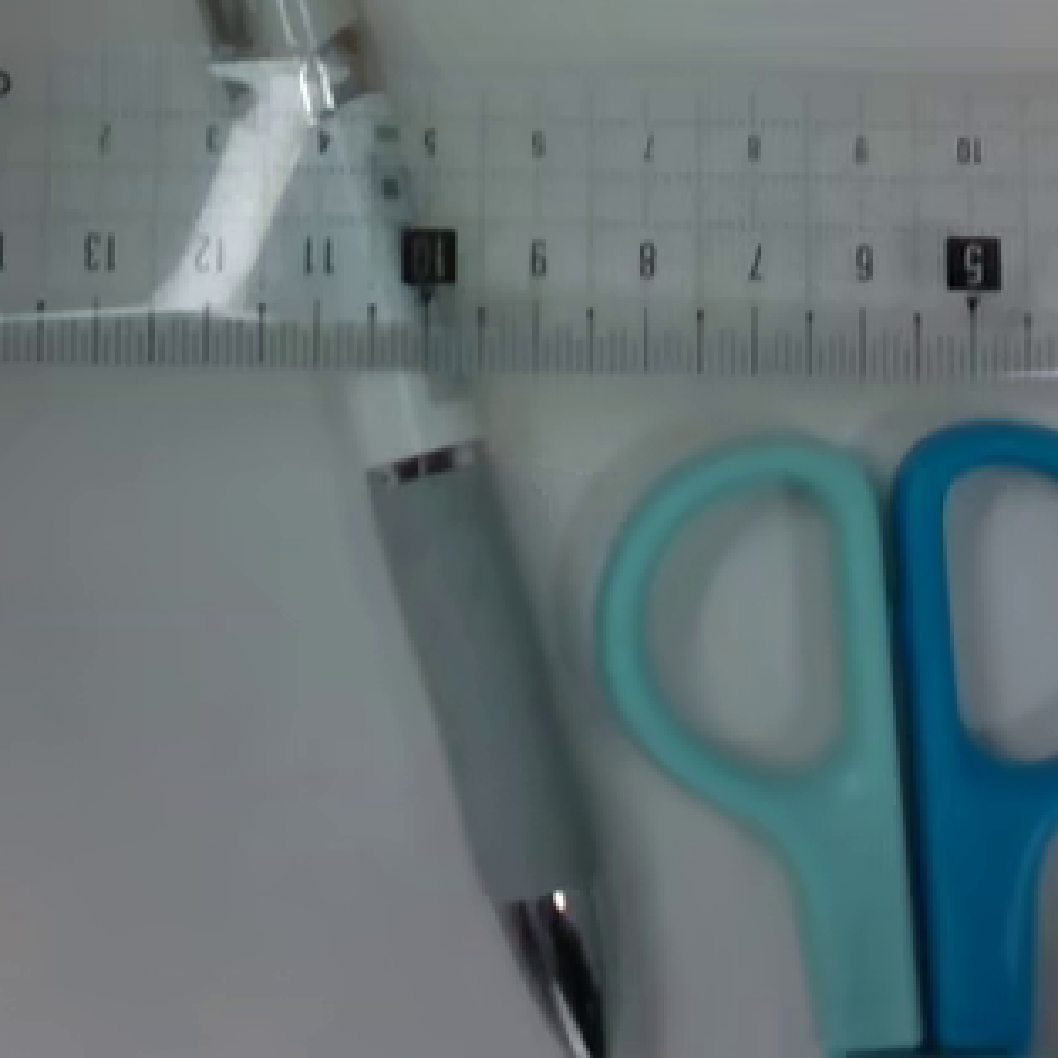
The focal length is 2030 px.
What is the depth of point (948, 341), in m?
0.19
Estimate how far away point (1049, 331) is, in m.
0.19
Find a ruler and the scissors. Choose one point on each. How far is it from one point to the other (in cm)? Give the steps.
Ruler: at (28, 207), depth ≈ 19.7 cm
Scissors: at (897, 988), depth ≈ 18.2 cm
Difference across the image ≈ 10.6 cm
Depth difference = 19.7 - 18.2 = 1.5 cm
Straight-line distance = √(difference across the image² + depth difference²) = √(10.6² + 1.5²) = 10.7 cm
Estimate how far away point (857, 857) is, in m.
0.18
